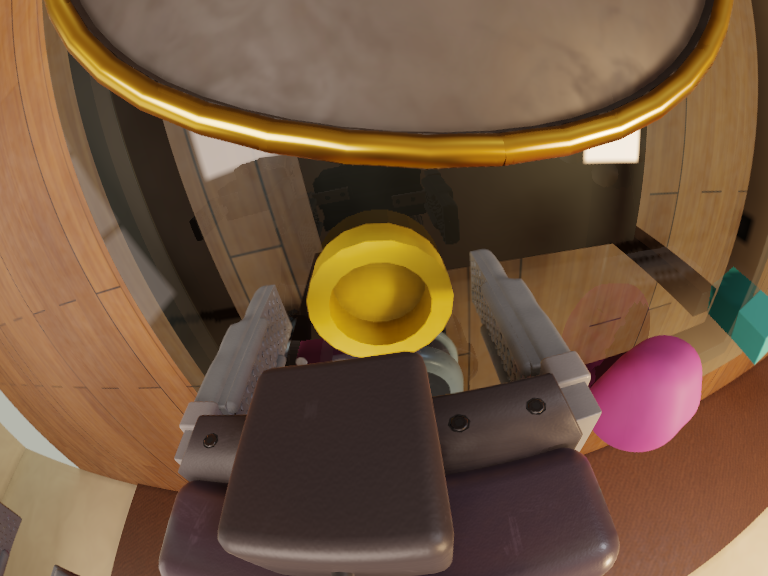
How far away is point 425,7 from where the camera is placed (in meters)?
0.104

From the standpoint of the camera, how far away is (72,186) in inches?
20.56

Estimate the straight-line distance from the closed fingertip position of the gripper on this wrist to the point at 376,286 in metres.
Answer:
0.035

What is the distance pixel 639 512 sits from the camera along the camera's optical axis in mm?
1005

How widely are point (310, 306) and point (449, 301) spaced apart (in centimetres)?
7.5

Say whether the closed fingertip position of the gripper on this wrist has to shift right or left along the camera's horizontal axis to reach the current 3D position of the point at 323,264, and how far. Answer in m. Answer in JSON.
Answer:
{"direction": "left", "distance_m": 0.025}

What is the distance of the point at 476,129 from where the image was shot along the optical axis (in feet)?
0.451

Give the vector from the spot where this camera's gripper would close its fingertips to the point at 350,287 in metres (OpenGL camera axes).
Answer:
(-0.016, 0.002, -0.035)

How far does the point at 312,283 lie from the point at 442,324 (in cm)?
7.6

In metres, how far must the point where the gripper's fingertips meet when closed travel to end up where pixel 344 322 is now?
0.043

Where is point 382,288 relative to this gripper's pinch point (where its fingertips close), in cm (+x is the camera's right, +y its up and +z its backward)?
(0.4, 0.1, -3.6)

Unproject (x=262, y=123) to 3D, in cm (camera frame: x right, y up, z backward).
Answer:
(-5.1, 6.9, -11.8)

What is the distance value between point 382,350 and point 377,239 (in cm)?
7.2

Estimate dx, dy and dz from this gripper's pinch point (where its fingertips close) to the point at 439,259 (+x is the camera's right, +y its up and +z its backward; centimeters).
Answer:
(3.4, 1.7, -1.4)

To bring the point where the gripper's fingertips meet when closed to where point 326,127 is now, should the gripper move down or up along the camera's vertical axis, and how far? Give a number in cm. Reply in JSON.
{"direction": "up", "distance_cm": 7.0}

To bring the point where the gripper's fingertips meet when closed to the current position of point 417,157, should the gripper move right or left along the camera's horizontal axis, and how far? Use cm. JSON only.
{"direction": "right", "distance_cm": 1.8}

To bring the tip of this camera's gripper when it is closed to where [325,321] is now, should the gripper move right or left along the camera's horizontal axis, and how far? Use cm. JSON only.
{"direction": "left", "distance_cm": 2.8}

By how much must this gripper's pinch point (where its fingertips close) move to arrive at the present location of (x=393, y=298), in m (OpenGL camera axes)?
(0.010, -0.005, -0.041)

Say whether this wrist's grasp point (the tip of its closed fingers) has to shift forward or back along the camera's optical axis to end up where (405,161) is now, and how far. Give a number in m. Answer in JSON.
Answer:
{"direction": "back", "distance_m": 0.028}

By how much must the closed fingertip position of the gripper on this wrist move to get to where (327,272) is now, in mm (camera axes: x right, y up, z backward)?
(-24, 10, -3)
